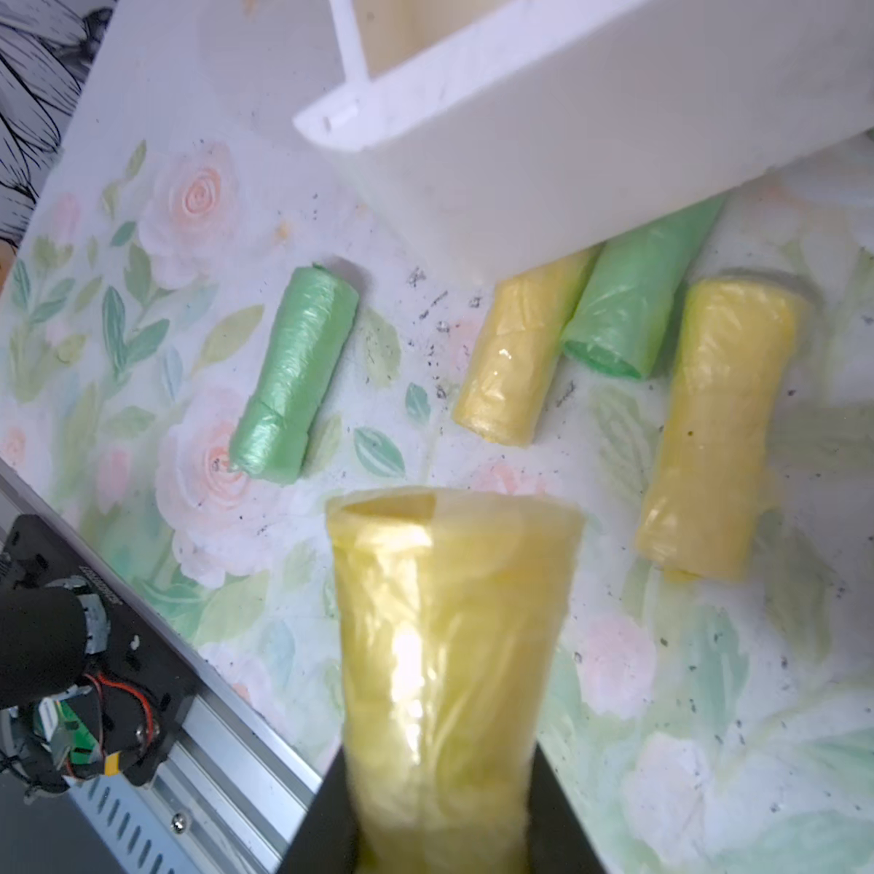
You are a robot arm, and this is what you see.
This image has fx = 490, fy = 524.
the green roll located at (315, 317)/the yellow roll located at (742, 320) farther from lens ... The green roll
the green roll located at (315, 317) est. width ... 3.4 centimeters
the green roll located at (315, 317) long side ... 10.4 centimeters
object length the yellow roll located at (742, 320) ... 10.0 centimeters
